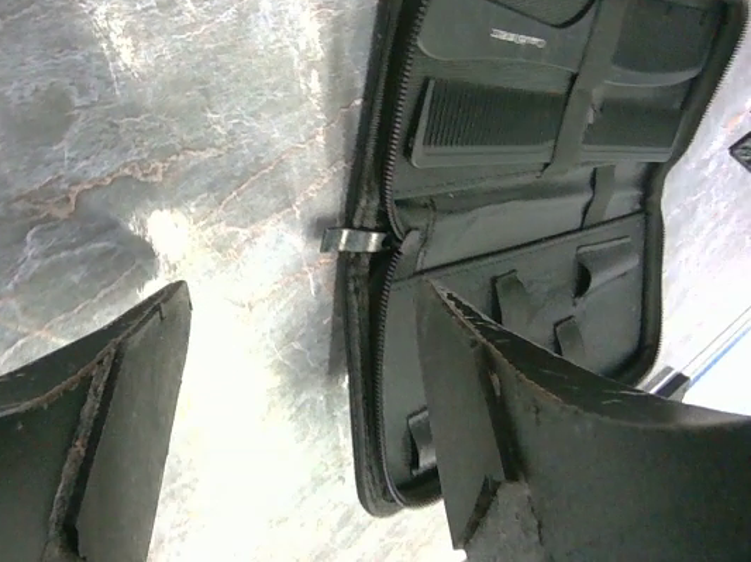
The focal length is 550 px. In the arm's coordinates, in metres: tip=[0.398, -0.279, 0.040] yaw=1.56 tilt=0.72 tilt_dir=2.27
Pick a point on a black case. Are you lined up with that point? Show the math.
Black case: at (548, 62)
Going straight down, the gripper lands at: (252, 253)
Offset right in the image ≈ 0.118 m
Offset up in the image ≈ 0.049 m
Image right, in the arm's axes = (cos(yaw), sin(yaw)) = (cos(1.56), sin(1.56)) = (0.011, 1.000)
Image up, in the arm's axes = (-sin(yaw), cos(yaw)) = (-1.000, 0.011)
Move = offset right × image right + offset up × image up = 0.118 × (0.011, 1.000) + 0.049 × (-1.000, 0.011) = (-0.048, 0.119) m
Target = tip + move = (0.398, -0.279) + (-0.048, 0.119) = (0.350, -0.160) m
Length of the move = √((-0.048)² + 0.119²) = 0.128 m
Lined up (within 0.02 m)? 0.128 ≥ 0.02, so no
